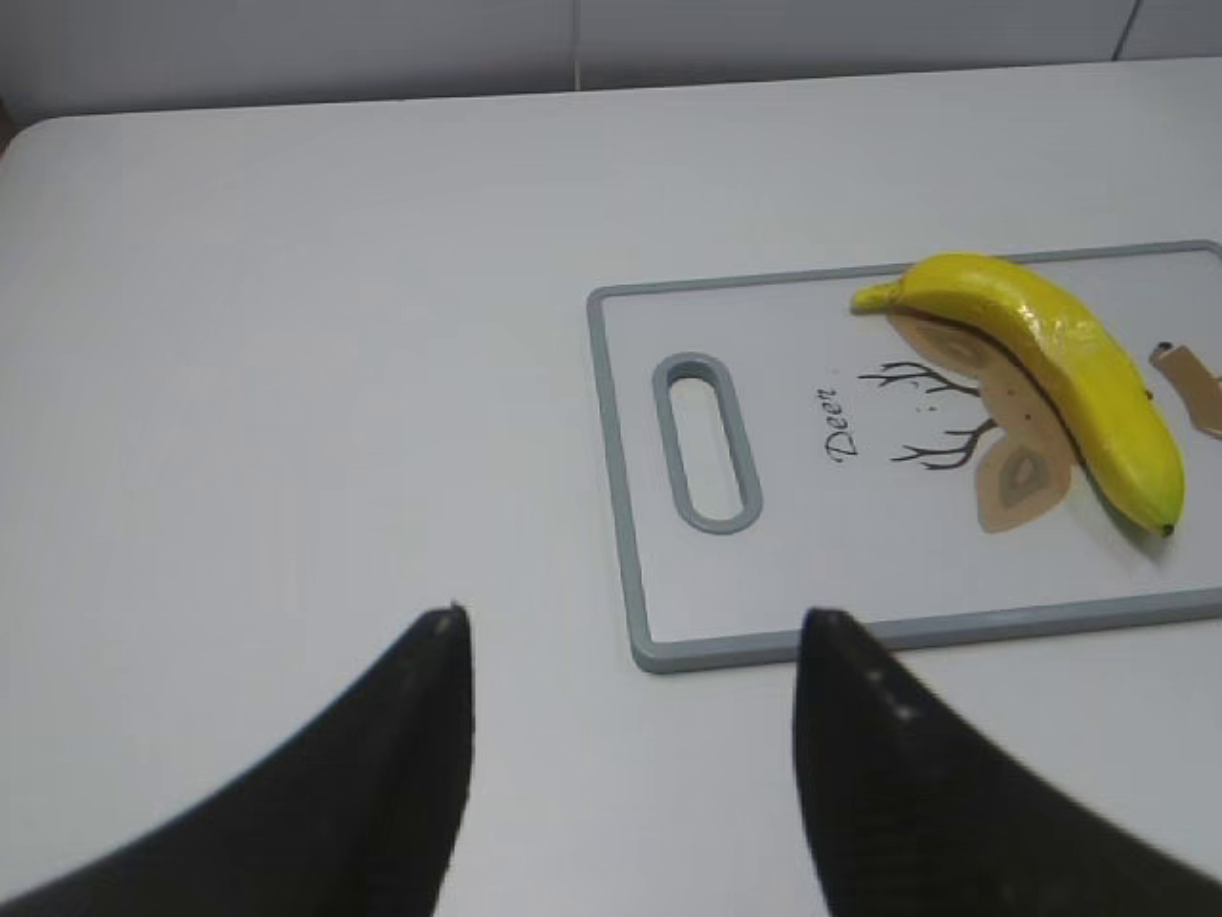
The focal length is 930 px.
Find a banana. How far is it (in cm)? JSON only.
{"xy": [1041, 323], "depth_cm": 44.9}
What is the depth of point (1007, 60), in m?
0.670
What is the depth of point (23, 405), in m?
0.475
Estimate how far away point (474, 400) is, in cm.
46.9
